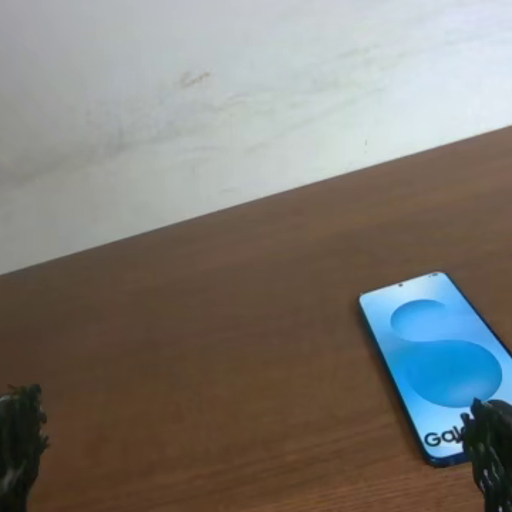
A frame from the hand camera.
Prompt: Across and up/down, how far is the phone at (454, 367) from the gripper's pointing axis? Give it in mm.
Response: right: 121, down: 119

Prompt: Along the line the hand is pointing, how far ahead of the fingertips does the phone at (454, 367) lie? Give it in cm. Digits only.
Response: 16.1

